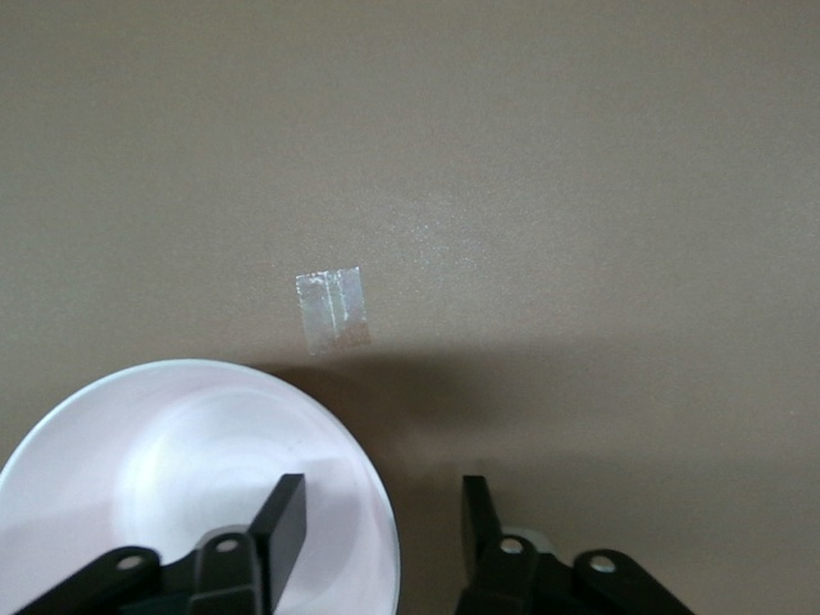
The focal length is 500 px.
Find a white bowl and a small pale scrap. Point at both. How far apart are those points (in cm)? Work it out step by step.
White bowl: at (169, 451), depth: about 18.2 cm
Small pale scrap: at (331, 297), depth: about 18.5 cm
Offset in the image plane: about 8.2 cm
Depth offset = 18.5 - 18.2 = 0.3 cm
Total distance = sqrt(offset in the image plane^2 + depth offset^2) = sqrt(8.2^2 + 0.3^2) = 8.2 cm
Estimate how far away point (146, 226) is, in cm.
18.5
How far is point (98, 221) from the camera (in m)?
0.185
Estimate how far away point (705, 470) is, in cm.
18.4
